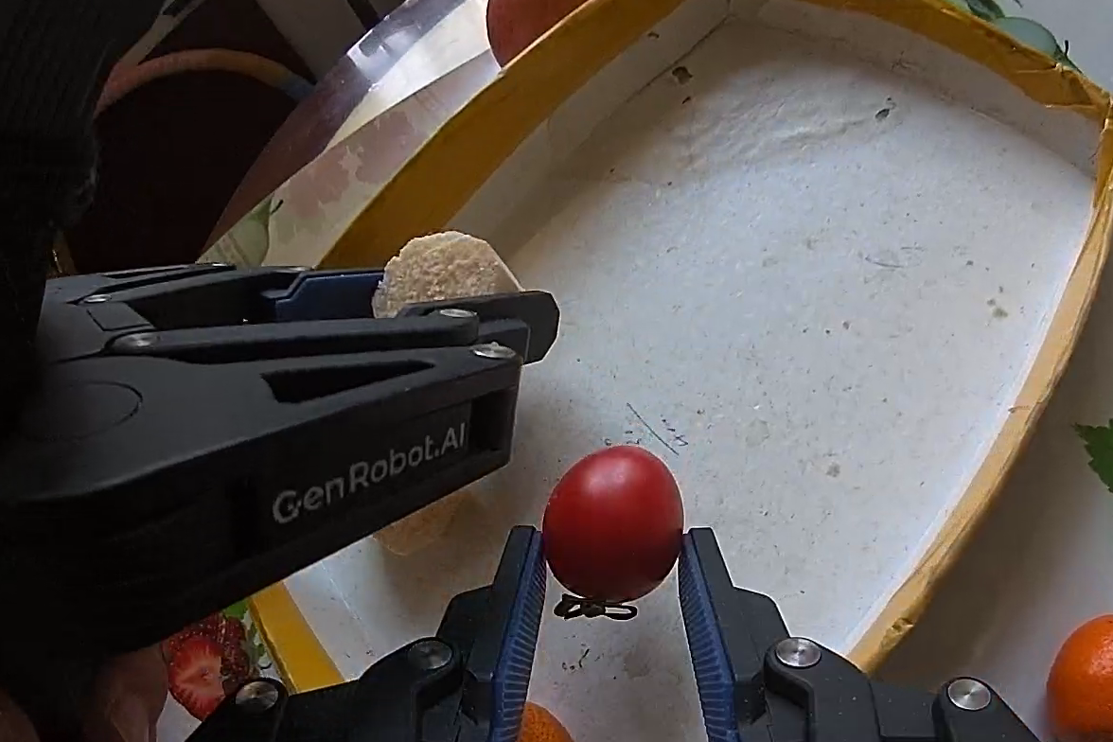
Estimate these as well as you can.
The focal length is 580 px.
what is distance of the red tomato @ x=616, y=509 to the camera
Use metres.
That's 0.111 m.
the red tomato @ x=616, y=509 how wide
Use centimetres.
roughly 2.9 cm
